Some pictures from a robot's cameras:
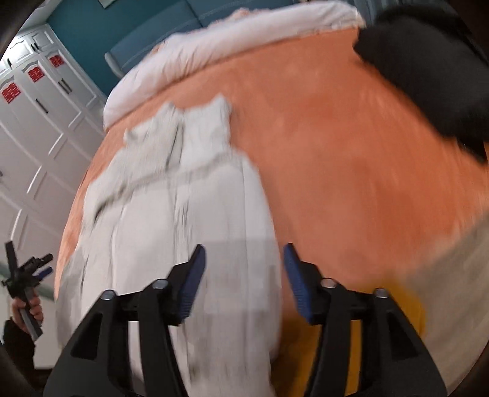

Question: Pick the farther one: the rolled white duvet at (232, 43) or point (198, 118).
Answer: The rolled white duvet at (232, 43)

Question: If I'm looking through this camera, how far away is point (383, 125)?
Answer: Around 227 mm

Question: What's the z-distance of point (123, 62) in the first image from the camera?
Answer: Around 1163 mm

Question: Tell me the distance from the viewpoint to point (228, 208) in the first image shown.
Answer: Around 210 mm

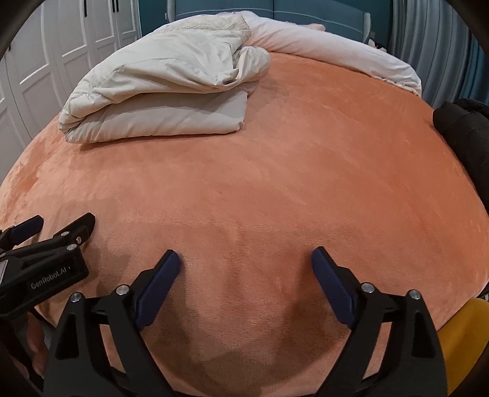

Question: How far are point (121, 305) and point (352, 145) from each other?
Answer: Around 303 mm

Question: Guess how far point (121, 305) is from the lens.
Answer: Around 61 mm

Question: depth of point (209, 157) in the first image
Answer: Around 274 mm

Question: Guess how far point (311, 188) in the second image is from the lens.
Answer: Around 183 mm

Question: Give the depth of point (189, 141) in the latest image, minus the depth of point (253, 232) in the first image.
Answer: 39 mm

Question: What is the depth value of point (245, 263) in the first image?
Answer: Around 170 mm

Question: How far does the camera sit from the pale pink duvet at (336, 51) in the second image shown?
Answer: Around 626 mm

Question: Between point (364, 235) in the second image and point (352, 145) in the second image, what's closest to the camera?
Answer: Point (364, 235) in the second image

